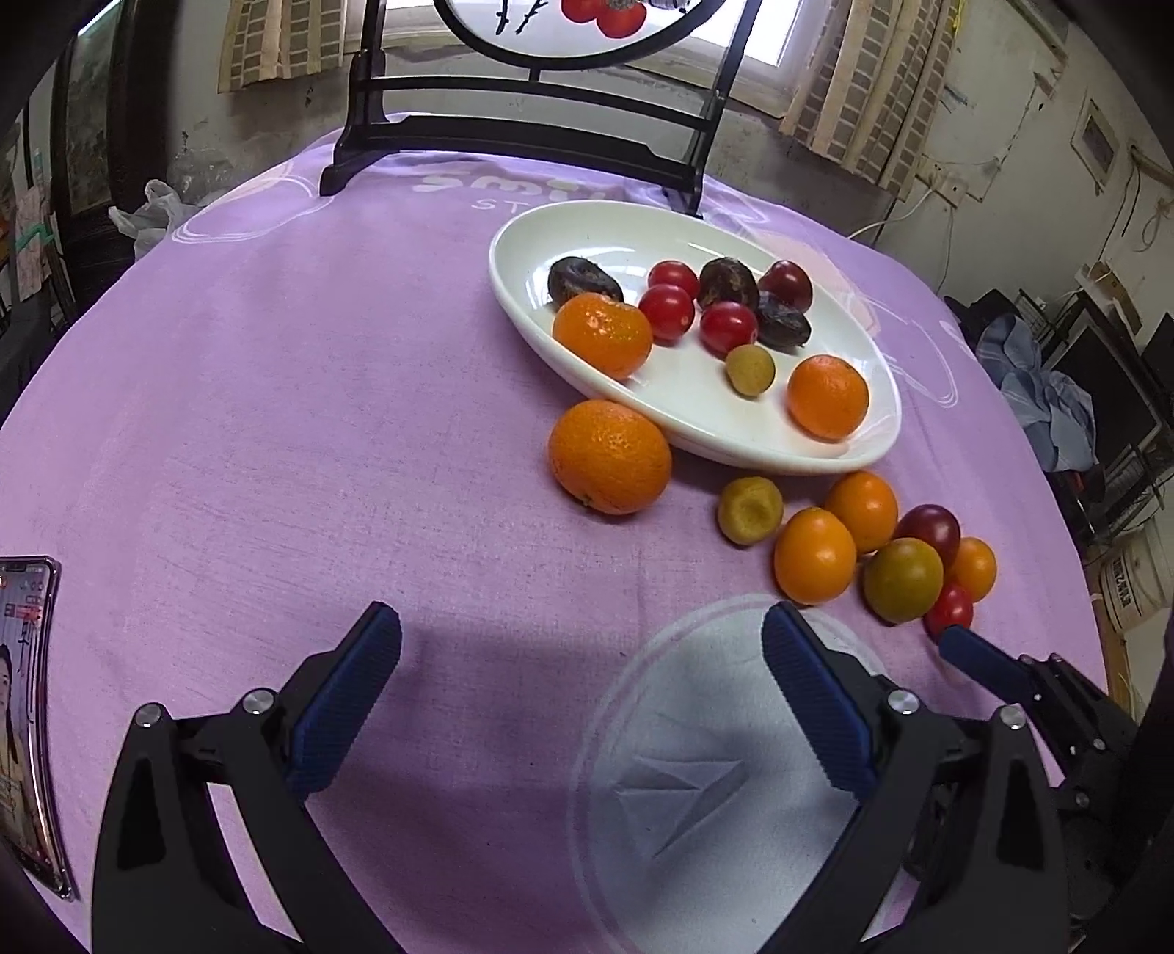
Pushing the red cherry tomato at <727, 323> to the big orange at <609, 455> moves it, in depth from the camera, closer
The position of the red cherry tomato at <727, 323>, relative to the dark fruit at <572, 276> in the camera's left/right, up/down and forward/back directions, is 8.2 centimetres to the right, 2.0 centimetres down and 0.8 centimetres forward.
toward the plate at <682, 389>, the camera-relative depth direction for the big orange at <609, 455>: farther
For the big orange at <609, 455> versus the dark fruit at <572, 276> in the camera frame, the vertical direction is down.
